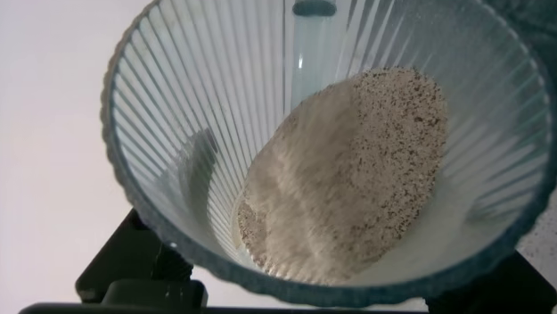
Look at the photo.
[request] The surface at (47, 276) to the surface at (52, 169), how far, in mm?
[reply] About 98 millimeters
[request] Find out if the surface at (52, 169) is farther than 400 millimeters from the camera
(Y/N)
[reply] N
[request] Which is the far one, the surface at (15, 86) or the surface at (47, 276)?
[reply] The surface at (47, 276)
